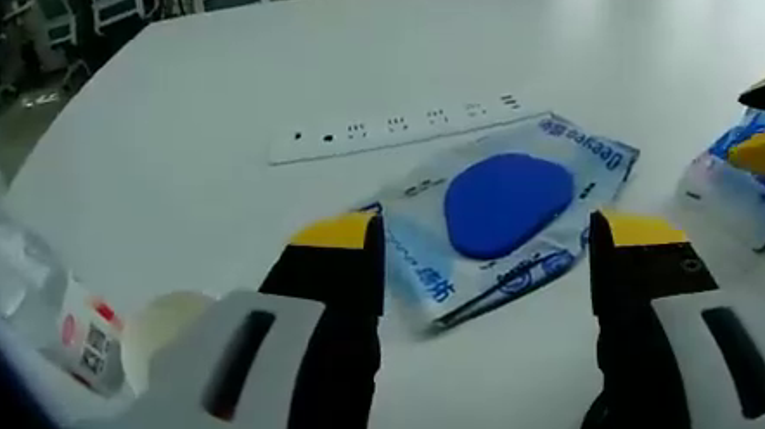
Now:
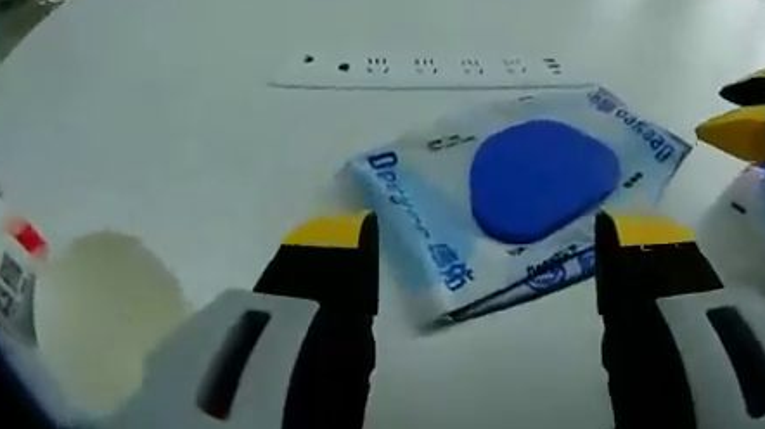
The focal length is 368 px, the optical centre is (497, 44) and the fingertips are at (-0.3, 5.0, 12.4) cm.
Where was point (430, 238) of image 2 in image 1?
[417, 265]
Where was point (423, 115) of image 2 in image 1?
[399, 167]
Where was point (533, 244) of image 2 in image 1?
[503, 258]
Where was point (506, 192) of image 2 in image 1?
[476, 219]
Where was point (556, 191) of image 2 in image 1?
[519, 210]
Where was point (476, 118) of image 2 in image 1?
[444, 162]
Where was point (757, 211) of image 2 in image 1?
[710, 195]
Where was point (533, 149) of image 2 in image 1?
[497, 179]
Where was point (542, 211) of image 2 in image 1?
[508, 230]
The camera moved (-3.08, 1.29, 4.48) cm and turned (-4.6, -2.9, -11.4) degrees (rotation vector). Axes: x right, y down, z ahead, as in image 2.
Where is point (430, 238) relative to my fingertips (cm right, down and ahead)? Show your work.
Match in image 1: (417, 265)
Lens distortion: too large to triangulate
Depth by eye ≈ 16.3 cm
Right of the camera ≈ -3.4 cm
Down from the camera ≈ 9.7 cm
Offset = (right, down, depth) - fingertips = (-3.4, 9.7, 16.3) - (-0.3, 5.0, 12.4) = (-3.1, 4.7, 3.9) cm
Between the fingers? no
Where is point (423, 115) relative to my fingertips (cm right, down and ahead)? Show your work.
Match in image 1: (399, 167)
Lens distortion: too large to triangulate
Depth by eye ≈ 26.9 cm
Right of the camera ≈ -5.6 cm
Down from the camera ≈ 5.3 cm
Offset = (right, down, depth) - fingertips = (-5.6, 5.3, 26.9) - (-0.3, 5.0, 12.4) = (-5.3, 0.3, 14.5) cm
Between the fingers? no
